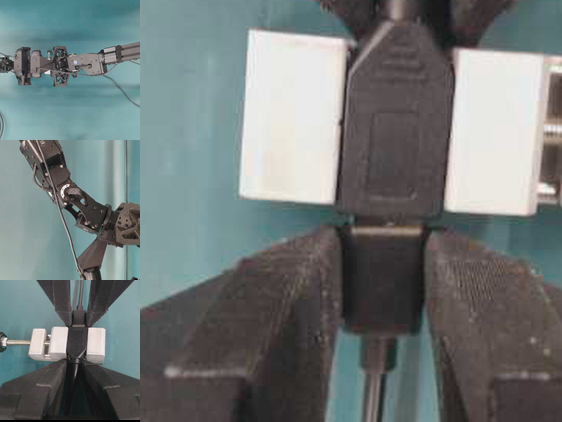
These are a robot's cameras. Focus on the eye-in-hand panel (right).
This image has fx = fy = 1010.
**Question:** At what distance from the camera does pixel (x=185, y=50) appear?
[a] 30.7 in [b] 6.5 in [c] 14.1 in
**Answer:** b

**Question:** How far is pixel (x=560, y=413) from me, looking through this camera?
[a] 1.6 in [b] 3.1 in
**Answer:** b

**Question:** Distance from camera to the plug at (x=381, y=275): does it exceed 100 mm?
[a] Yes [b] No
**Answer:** a

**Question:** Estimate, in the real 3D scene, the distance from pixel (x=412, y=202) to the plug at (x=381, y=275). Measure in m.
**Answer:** 0.013 m

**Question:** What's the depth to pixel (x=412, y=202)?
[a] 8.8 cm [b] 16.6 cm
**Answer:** b

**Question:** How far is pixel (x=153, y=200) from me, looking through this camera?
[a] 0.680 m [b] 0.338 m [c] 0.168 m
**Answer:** c

